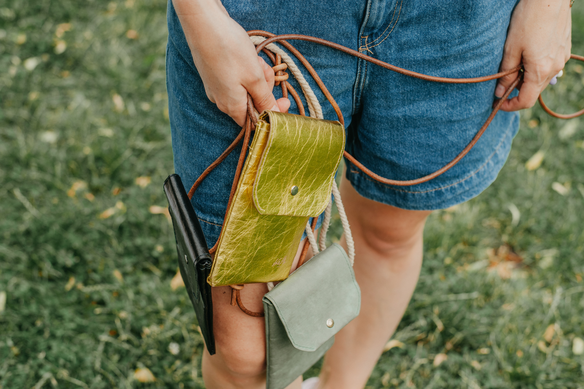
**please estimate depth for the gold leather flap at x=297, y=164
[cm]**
I'd estimate 60.3 cm.

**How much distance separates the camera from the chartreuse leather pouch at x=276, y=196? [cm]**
60.0 cm.

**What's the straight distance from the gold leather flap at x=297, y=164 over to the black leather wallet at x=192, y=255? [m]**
Close to 0.133 m.

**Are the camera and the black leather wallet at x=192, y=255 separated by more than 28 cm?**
Yes

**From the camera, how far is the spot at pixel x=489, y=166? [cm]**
About 79.7 cm from the camera.

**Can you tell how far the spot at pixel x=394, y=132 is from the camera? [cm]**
It's about 70.9 cm away.

